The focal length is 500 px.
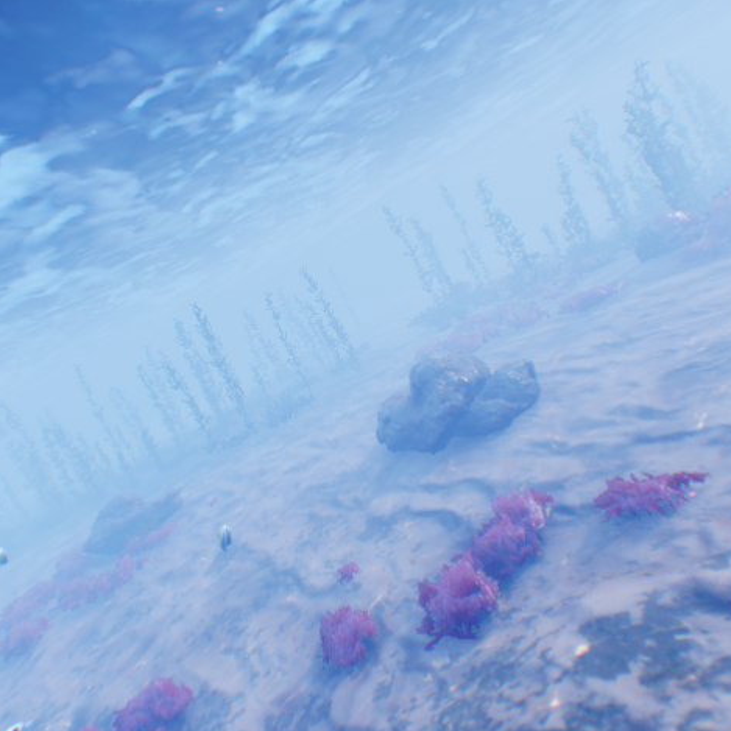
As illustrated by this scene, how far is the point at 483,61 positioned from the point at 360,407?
19.7m

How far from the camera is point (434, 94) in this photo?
2759 cm

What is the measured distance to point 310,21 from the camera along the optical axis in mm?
13396

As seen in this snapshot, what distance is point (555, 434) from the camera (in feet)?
41.2

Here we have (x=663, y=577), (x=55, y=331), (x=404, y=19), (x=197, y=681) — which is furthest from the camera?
(x=55, y=331)

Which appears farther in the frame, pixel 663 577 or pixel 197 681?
pixel 197 681

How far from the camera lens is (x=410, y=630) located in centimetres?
875

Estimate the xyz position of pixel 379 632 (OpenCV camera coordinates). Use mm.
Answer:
(188, 4524, 9075)

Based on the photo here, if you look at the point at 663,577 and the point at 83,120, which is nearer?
the point at 663,577

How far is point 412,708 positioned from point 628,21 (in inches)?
1716

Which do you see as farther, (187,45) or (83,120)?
(83,120)

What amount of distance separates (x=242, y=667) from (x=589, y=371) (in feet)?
38.8

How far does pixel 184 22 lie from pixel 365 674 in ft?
44.8

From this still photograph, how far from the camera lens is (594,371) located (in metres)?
15.1

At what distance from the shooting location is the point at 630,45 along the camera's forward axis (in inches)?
1776

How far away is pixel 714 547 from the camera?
640 centimetres

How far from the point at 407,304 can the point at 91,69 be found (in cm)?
4520

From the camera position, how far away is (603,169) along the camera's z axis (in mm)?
32720

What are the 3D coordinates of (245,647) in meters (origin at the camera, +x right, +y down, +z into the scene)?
(-2.46, 5.61, 10.39)

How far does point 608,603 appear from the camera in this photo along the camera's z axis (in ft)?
20.7

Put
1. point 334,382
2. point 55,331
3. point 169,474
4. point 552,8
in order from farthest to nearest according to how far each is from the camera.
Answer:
1. point 55,331
2. point 334,382
3. point 169,474
4. point 552,8

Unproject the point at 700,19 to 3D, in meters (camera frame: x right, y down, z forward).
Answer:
(33.78, -35.31, 50.81)

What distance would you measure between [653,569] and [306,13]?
14.6 m
